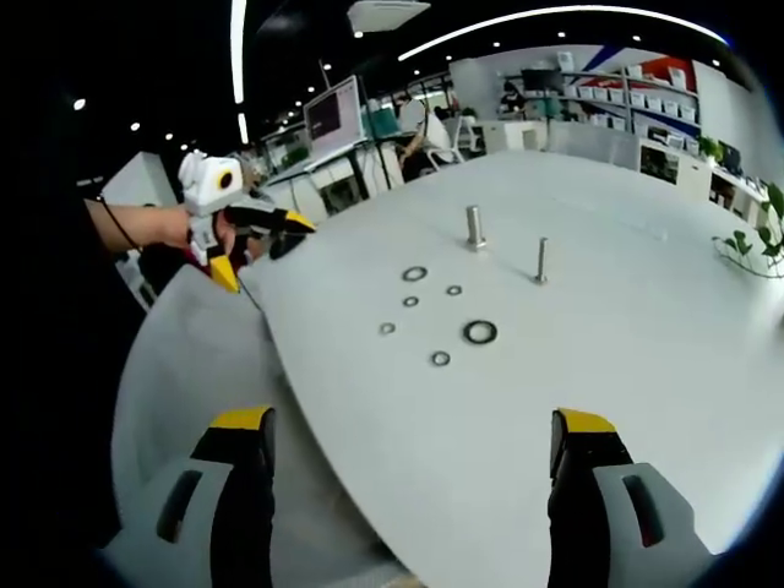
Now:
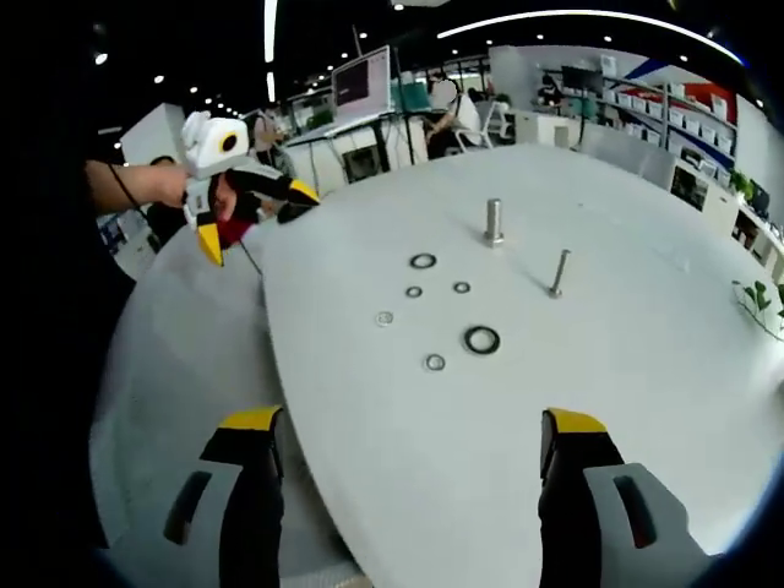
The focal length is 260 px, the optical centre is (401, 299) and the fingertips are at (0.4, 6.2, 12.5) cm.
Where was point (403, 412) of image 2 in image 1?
[416, 407]
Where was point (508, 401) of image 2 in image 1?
[513, 382]
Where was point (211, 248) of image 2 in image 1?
[225, 276]
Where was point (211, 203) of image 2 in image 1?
[217, 238]
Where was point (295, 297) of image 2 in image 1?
[300, 323]
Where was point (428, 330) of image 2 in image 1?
[428, 332]
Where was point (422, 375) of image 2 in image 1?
[429, 372]
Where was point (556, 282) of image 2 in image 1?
[540, 269]
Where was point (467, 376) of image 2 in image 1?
[470, 367]
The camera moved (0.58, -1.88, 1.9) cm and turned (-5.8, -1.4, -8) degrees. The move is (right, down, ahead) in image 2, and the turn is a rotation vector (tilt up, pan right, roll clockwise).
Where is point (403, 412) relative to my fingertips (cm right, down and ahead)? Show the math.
In image 1: (416, 407)
Lens distortion: small
Without the rotation = (416, 407) rotated by (5.8, 1.4, 8) degrees = (409, 379)
Parallax in y = 379 - 412 = -33 px
Pixels from centre = 379 - 299 = 80 px
Depth = (focal length · move down - pixels from centre · move ahead) / parallax = (260 · (-1.88) - 80 · 1.9) / (-33) = (-488.8 - 152) / (-33) = -640.8 / (-33) = 19.4 cm
Right of the camera ≈ 0.2 cm
Down from the camera ≈ 9.0 cm
From the fingertips = (right, down, depth) - fingertips = (0.2, 9.0, 19.4) - (0.4, 6.2, 12.5) = (-0.2, 2.8, 6.9) cm
Between the fingers? no
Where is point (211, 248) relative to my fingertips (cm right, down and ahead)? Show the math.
In image 1: (225, 276)
Lens distortion: too large to triangulate
Depth by eye ≈ 18.4 cm
Right of the camera ≈ -17.0 cm
Down from the camera ≈ -4.6 cm
From the fingertips = (right, down, depth) - fingertips = (-17.0, -4.6, 18.4) - (0.4, 6.2, 12.5) = (-17.4, -10.8, 5.9) cm
Between the fingers? no
